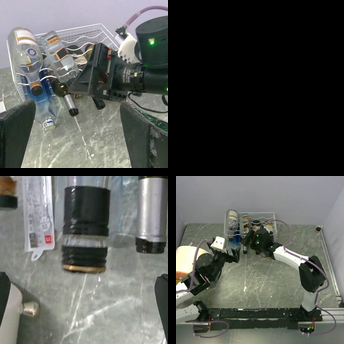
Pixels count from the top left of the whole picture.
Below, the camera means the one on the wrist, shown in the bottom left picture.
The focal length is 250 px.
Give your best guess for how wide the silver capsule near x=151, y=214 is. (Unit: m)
0.026 meters
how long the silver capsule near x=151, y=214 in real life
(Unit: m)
0.058 meters
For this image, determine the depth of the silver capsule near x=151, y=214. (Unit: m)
0.232 meters
